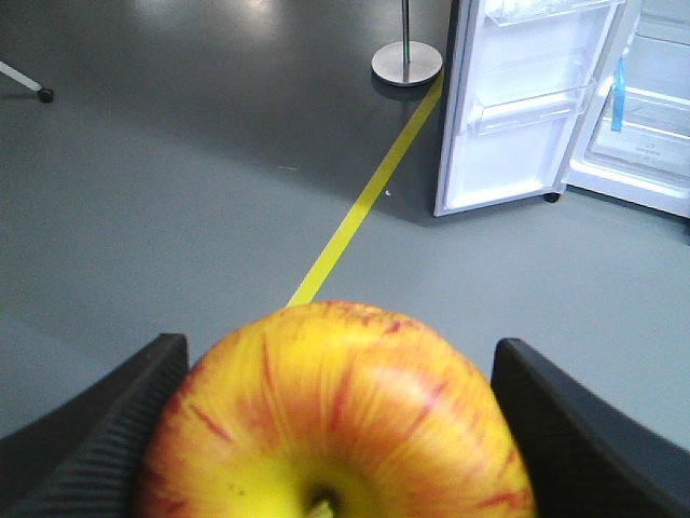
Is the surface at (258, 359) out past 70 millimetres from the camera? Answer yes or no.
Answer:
Yes.
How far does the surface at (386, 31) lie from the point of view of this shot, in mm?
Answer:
2249 millimetres.
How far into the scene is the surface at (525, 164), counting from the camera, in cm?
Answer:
144.7 centimetres.
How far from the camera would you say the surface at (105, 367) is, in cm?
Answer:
136.2 centimetres.
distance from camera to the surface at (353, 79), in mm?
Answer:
2055 millimetres.
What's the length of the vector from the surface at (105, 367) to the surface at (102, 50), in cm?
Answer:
157.3 centimetres.
